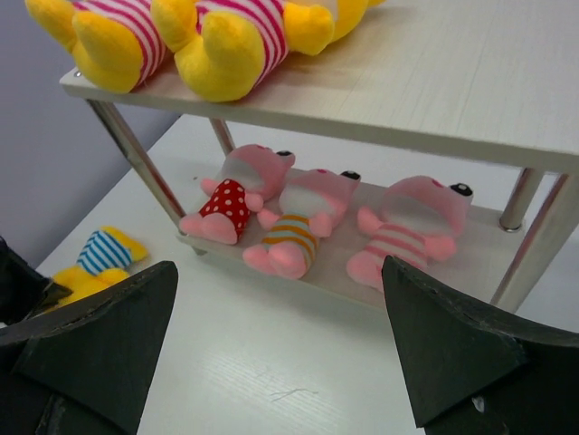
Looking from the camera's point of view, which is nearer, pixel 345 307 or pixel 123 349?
pixel 123 349

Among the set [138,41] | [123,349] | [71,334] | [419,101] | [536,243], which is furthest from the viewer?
[138,41]

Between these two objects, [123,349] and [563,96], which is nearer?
[123,349]

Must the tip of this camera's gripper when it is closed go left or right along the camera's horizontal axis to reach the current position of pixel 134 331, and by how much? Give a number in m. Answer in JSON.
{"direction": "left", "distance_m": 0.043}

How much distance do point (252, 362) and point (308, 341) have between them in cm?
8.4

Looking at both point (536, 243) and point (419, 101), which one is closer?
point (419, 101)

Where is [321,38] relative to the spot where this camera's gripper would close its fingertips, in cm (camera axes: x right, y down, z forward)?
(2.7, -14.7, 10.1)

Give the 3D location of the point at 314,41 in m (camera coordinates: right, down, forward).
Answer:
(0.017, -0.127, 0.253)

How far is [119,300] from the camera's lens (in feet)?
0.33

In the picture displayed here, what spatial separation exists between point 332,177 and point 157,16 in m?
0.30

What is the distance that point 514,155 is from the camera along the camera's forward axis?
0.670 feet

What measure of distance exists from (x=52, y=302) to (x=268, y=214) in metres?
0.32

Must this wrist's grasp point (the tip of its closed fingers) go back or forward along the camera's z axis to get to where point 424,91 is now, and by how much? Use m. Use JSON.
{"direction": "forward", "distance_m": 0.096}

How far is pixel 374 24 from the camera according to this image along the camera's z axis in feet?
1.04

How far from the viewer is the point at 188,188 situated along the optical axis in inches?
29.79

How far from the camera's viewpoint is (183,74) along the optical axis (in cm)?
26.6

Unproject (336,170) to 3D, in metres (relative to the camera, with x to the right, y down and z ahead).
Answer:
(0.089, -0.097, 0.705)

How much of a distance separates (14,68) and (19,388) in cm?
77.1

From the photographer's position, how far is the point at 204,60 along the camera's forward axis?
0.24 meters

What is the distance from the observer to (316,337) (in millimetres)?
507

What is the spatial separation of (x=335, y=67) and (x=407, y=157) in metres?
0.45

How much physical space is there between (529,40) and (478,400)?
0.28 metres

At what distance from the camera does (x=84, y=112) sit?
0.75 meters

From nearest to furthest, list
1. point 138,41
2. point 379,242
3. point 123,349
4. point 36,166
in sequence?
point 123,349, point 138,41, point 379,242, point 36,166

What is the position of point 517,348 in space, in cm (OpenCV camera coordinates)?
(3.9, 2.2, 6.0)

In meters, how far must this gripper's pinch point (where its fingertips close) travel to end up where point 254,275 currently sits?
0.45

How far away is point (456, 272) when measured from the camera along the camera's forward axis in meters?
0.46
